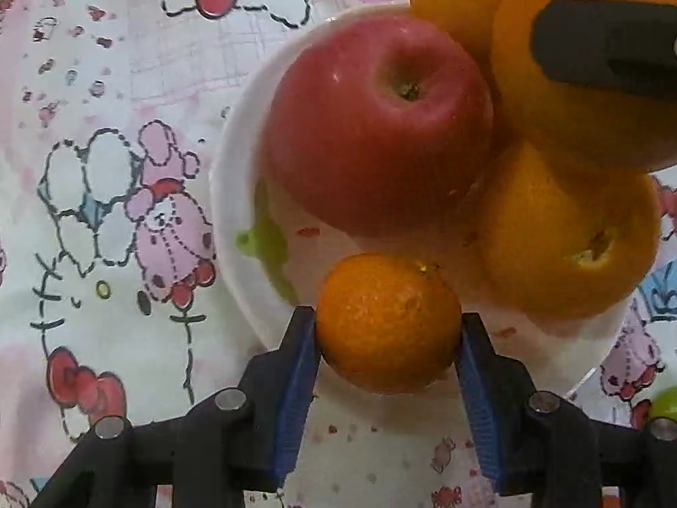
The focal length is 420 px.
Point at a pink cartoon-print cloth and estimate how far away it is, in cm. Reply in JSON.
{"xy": [100, 67], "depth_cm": 16.2}
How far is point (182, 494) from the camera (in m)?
0.05
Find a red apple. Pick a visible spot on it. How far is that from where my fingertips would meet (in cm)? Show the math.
Where the fingertips would meet: pixel (385, 325), depth ≈ 13.1 cm
Red apple: pixel (377, 122), depth ≈ 12.2 cm
Forward = object depth - fingertip depth = 12.2 - 13.1 = -0.9 cm
Right of the fingertips ≈ -0.2 cm
Down from the fingertips ≈ -6.3 cm
Distance = sqrt(forward^2 + right^2 + down^2) = sqrt((-0.9)^2 + (-0.2)^2 + (-6.3)^2) = 6.4 cm
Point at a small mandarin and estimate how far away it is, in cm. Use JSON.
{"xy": [388, 322], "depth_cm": 10.8}
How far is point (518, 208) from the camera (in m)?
0.14
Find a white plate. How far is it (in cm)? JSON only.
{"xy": [238, 182], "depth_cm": 15.2}
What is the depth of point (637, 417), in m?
0.18
